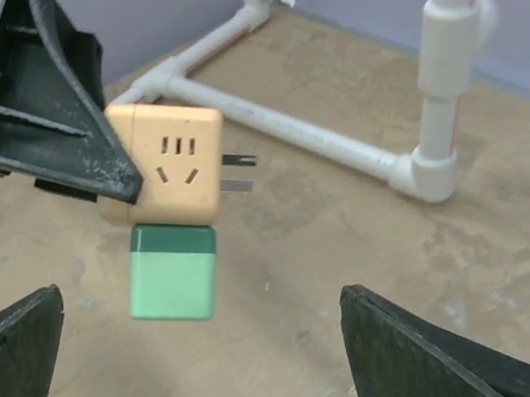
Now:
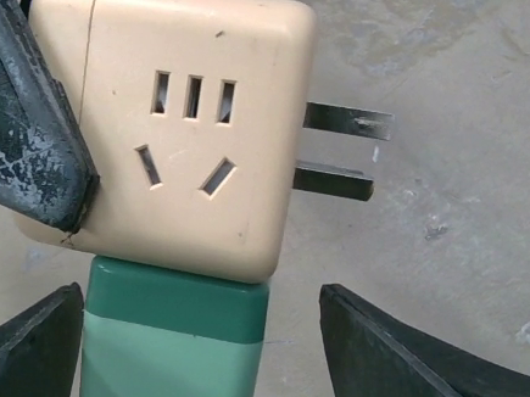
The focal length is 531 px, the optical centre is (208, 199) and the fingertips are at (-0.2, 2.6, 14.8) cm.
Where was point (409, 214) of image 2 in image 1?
[287, 323]
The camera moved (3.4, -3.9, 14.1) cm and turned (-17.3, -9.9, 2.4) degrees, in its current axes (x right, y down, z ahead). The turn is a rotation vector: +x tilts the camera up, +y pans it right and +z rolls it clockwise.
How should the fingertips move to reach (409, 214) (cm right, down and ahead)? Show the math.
Match in image 1: (287, 323)
Lens distortion: small
With the camera's turn undone = (287, 323) rotated by (17.3, 9.9, -2.4) degrees = (384, 156)
Shift in y = 156 − 214 = -58 px
Pixels from centre = 156 − 199 = -43 px
Depth = (focal length × move down − pixels from centre × move ahead) ÷ shift = (531 × (-3.9) − (-43) × 14.1) ÷ (-58) = (-2070.9 − (-606.3)) ÷ (-58) = -1464.6 ÷ (-58) = 25.3 cm
Right of the camera = (x − centre x) × depth ÷ focal length = (409 − 208) × 25.3 ÷ 531 = 9.6 cm
Down from the camera = (y − centre y) × depth ÷ focal length = (214 − 199) × 25.3 ÷ 531 = 0.7 cm
Offset = (right, down, depth) − fingertips = (9.6, 0.7, 25.3) − (-0.2, 2.6, 14.8) = (9.8, -1.9, 10.5) cm
If I closed now, would that point be between the fingertips? no
